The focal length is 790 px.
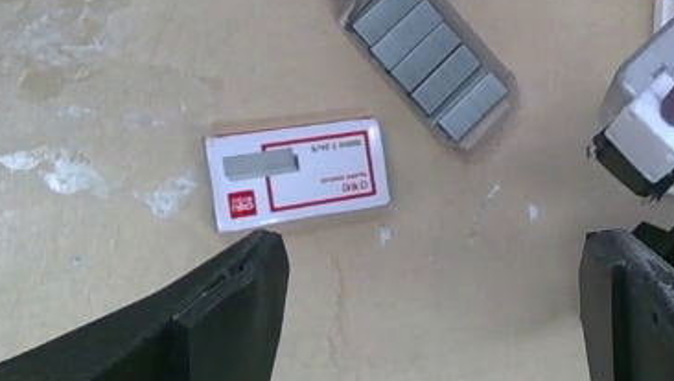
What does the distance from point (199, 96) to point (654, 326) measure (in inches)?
9.99

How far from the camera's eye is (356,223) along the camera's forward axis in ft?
1.118

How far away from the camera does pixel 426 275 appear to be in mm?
347

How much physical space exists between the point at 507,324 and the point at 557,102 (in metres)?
0.106

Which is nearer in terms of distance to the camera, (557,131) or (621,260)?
(621,260)

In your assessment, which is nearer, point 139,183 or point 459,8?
point 139,183

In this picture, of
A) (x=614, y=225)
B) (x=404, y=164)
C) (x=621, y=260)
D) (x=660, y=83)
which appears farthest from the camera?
(x=614, y=225)

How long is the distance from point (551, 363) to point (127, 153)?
204mm

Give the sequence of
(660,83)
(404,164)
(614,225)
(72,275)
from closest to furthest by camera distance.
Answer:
(660,83) < (72,275) < (404,164) < (614,225)

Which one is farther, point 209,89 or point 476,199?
point 476,199

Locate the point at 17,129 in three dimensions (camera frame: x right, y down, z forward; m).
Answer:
(-0.114, -0.023, 0.314)

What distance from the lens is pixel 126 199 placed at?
1.055 feet

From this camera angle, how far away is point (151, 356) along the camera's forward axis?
9.4 cm

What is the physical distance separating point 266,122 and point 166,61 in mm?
45

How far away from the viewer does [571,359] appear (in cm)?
36.2

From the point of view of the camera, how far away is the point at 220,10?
330mm

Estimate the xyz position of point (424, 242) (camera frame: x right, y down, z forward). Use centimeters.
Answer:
(3.9, 2.2, 34.7)

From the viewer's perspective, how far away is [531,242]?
35.9cm

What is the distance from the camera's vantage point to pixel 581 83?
1.200 ft

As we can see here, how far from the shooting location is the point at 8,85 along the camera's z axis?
313 millimetres

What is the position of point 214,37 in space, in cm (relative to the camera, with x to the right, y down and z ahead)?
(-4.8, -6.2, 32.9)

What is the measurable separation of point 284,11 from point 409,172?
8.6 cm
